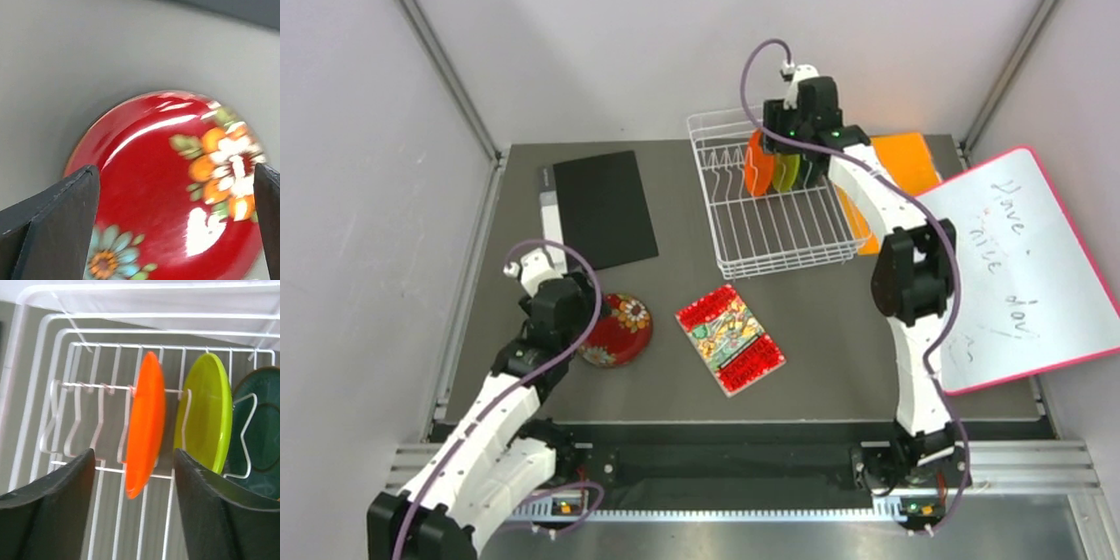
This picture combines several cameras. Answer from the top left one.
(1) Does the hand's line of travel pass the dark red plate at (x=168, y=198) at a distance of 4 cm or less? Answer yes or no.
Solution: no
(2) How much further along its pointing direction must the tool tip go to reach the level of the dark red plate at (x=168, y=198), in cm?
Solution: around 3.7 cm
